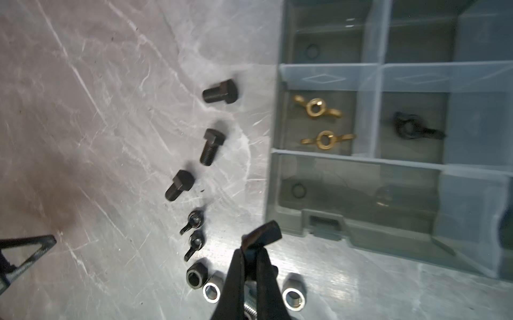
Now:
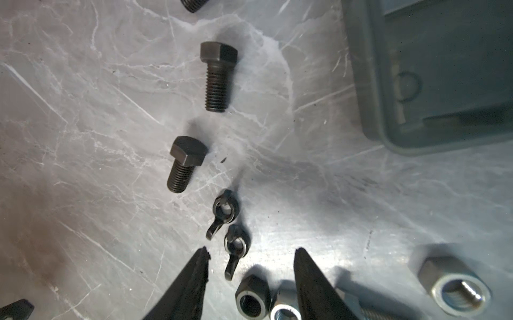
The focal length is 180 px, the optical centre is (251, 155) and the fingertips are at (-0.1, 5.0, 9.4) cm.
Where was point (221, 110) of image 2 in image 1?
[208, 165]
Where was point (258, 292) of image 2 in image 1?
[200, 273]
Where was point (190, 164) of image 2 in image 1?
[182, 189]
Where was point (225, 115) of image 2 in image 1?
[210, 166]
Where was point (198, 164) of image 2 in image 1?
[187, 190]
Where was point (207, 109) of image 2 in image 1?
[200, 161]
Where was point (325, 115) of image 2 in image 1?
[261, 188]
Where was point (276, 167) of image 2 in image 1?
[230, 206]
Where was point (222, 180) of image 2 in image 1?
[198, 202]
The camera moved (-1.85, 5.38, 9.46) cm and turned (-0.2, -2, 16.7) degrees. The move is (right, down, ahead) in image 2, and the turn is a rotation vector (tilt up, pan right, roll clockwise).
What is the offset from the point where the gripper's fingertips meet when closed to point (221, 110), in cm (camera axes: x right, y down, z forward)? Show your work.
Same point in image 1: (208, 165)
Lens distortion: small
Without the rotation = (208, 165) rotated by (0.2, 2, -16.7) degrees = (219, 175)
Disparity in y = 175 − 110 = 65 px
Pixels from centre = 175 − 155 = 20 px
Depth = (focal length × move down − pixels from centre × move ahead) / disparity = (180 × 5.38 − 20 × 9.46) / 65 = (968.4 − 189.2) / 65 = 779.2 / 65 = 12.0 cm
Right of the camera ≈ -2.0 cm
Down from the camera ≈ -2.8 cm
From the fingertips = (right, down, depth) − fingertips = (-2.0, -2.8, 12.0) − (-0.1, 5.0, 9.4) = (-1.9, -7.8, 2.6) cm
Is that point where the fingertips would close? no
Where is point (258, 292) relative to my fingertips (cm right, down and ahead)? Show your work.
Same point in image 1: (200, 273)
Lens distortion: small, but non-square pixels can throw off triangulation
Depth by eye ≈ 12.8 cm
Right of the camera ≈ 0.5 cm
Down from the camera ≈ 9.2 cm
From the fingertips = (right, down, depth) − fingertips = (0.5, 9.2, 12.8) − (-0.1, 5.0, 9.4) = (0.6, 4.2, 3.4) cm
Is that point where the fingertips would close? no
